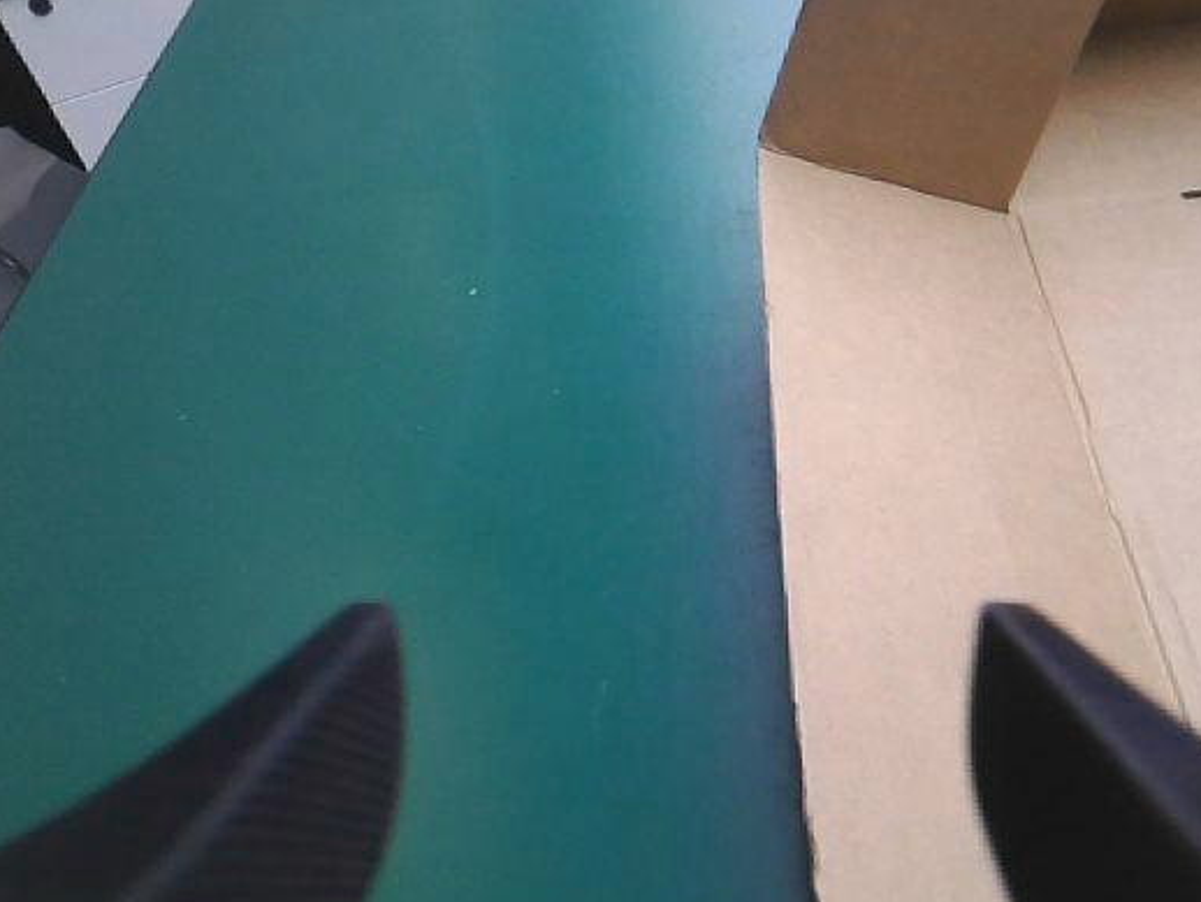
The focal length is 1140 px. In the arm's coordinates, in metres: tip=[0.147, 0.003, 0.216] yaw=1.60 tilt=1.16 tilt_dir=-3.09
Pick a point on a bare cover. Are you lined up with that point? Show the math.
Bare cover: pixel (369, 348)
Where the gripper would land if it went straight down: below the image
Gap right in the image ~ -0.123 m
Gap up in the image ~ 0.243 m
Image right, in the arm's axes = (cos(yaw), sin(yaw)) = (cos(1.60), sin(1.60)) = (-0.029, 1.000)
Image up, in the arm's axes = (-sin(yaw), cos(yaw)) = (-1.000, -0.029)
Move = gap right * image right + gap up * image up = -0.123 * (-0.029, 1.000) + 0.243 * (-1.000, -0.029) = (-0.239, -0.130) m
Goal = tip + move = (0.147, 0.003) + (-0.239, -0.130) = (-0.092, -0.127) m
Distance to move = sqrt((-0.239)**2 + (-0.130)**2) = 0.272 m
Lined up (within 0.02 m)? 0.272 >= 0.02, so no
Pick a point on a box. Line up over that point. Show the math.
Box: pixel (998, 488)
Where the gripper would land if it went straight down: below the image
Gap right in the image ~ 0.077 m
Gap up in the image ~ 0.140 m
Image right, in the arm's axes = (cos(yaw), sin(yaw)) = (cos(1.60), sin(1.60)) = (-0.029, 1.000)
Image up, in the arm's axes = (-sin(yaw), cos(yaw)) = (-1.000, -0.029)
Move = gap right * image right + gap up * image up = 0.077 * (-0.029, 1.000) + 0.140 * (-1.000, -0.029) = (-0.142, 0.073) m
Goal = tip + move = (0.147, 0.003) + (-0.142, 0.073) = (0.005, 0.076) m
Distance to move = sqrt((-0.142)**2 + 0.073**2) = 0.160 m
Already lined up (within 0.02 m)? 0.160 >= 0.02, so no
